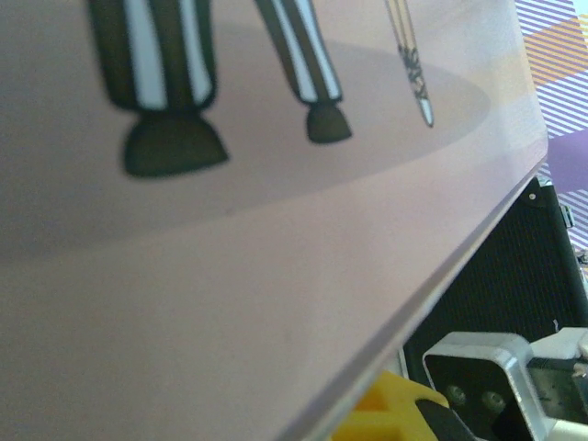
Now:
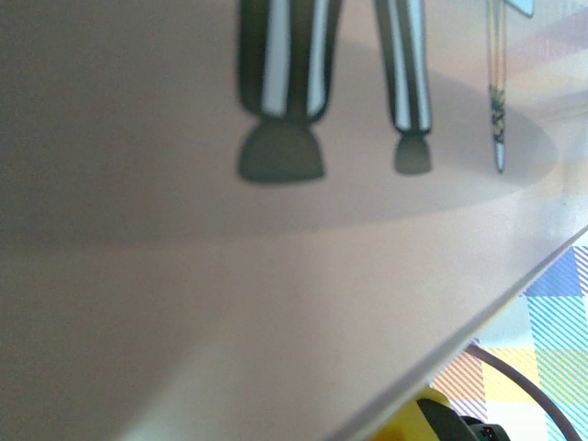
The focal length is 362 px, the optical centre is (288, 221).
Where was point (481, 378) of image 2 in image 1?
out of view
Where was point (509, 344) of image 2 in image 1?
out of view
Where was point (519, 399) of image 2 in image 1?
out of view
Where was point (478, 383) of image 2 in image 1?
out of view
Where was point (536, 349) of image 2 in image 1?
out of view
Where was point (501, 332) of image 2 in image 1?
out of view
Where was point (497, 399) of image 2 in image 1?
out of view
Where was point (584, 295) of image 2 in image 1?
out of view
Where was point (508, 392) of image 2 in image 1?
out of view
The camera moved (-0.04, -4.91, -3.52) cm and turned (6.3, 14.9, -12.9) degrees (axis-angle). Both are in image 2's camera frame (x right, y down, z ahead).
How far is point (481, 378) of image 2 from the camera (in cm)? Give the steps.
Same point in image 1: out of view, so can't triangulate
Estimated depth ≈ 61.3 cm
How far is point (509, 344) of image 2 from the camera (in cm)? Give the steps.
Same point in image 1: out of view, so can't triangulate
Estimated depth ≈ 61.8 cm
